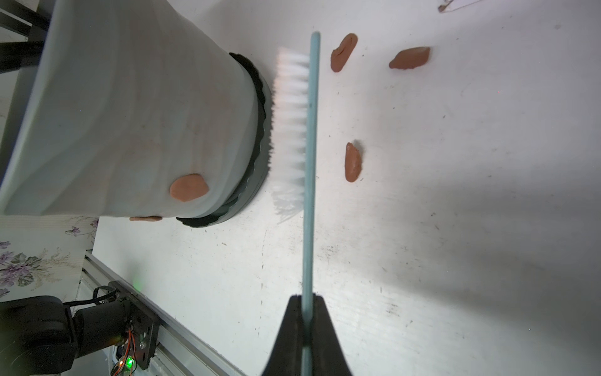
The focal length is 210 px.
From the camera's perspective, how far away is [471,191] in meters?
0.147

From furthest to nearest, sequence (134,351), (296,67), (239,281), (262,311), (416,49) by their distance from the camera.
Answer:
(134,351), (239,281), (262,311), (416,49), (296,67)

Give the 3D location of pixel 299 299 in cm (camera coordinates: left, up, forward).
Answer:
(0.0, -4.5, 9.0)

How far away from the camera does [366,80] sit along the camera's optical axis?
19.9 cm

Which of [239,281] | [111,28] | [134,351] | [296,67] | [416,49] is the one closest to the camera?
[296,67]

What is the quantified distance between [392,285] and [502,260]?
71 mm

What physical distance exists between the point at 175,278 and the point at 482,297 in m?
0.355

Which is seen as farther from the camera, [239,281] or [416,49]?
[239,281]

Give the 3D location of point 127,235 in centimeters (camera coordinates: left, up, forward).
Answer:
(33.4, -8.7, 40.7)

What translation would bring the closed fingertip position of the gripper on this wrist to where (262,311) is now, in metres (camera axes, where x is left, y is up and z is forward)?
(0.041, -0.072, 0.129)

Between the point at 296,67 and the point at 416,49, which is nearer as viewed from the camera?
the point at 296,67

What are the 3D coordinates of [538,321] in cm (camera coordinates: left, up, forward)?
(-14.0, -7.3, 12.3)

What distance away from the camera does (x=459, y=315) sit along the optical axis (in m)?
0.142

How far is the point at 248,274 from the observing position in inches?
9.46

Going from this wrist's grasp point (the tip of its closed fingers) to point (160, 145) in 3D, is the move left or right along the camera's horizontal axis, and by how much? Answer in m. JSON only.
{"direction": "left", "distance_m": 0.107}

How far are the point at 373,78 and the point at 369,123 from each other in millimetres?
40

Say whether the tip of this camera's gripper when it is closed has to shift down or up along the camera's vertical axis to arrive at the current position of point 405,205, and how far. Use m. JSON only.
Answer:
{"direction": "up", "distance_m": 0.037}

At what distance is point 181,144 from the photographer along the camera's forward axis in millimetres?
174

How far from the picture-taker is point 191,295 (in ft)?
0.949

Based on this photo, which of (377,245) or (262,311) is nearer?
(377,245)

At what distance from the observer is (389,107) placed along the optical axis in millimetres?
184

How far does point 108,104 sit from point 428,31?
242 millimetres

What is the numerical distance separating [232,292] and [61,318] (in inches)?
10.36

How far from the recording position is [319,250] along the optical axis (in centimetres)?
19.9

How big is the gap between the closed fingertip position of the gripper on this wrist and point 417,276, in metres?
0.107

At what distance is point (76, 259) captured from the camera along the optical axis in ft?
1.692

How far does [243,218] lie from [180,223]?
0.134 metres
